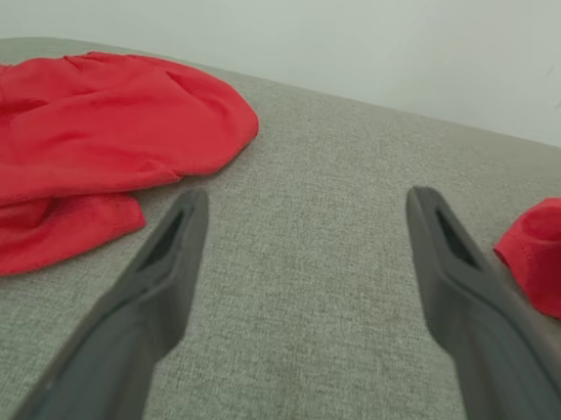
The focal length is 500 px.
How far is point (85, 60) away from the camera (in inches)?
12.17

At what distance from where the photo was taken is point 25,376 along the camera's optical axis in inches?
6.96

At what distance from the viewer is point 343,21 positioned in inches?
21.84

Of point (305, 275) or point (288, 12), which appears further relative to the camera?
point (288, 12)

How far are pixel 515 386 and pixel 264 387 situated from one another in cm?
13.7

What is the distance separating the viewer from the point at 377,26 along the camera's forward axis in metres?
0.552

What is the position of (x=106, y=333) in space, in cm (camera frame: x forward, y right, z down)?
(7.2, -2.5, 1.8)

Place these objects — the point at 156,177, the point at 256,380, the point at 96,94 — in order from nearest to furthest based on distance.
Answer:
the point at 256,380 < the point at 156,177 < the point at 96,94

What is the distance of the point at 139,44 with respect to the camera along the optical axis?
597 millimetres

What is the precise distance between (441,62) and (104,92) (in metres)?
0.418

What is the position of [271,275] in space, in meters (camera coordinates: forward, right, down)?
(0.228, -0.004, 0.030)

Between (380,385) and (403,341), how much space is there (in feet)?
0.082

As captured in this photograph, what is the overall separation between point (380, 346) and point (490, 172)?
19.8 centimetres

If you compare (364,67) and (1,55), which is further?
(364,67)

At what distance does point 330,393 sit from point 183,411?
5.5 cm

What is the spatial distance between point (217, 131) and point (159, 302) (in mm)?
217

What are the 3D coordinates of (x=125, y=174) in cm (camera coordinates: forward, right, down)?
(23.1, -7.3, -1.7)

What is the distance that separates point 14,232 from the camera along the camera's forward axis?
204 millimetres

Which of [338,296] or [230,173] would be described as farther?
[230,173]

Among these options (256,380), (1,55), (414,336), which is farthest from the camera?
(1,55)

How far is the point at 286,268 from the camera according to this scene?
232 mm

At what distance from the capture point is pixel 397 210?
0.283 meters

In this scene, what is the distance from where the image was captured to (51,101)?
11.15 inches
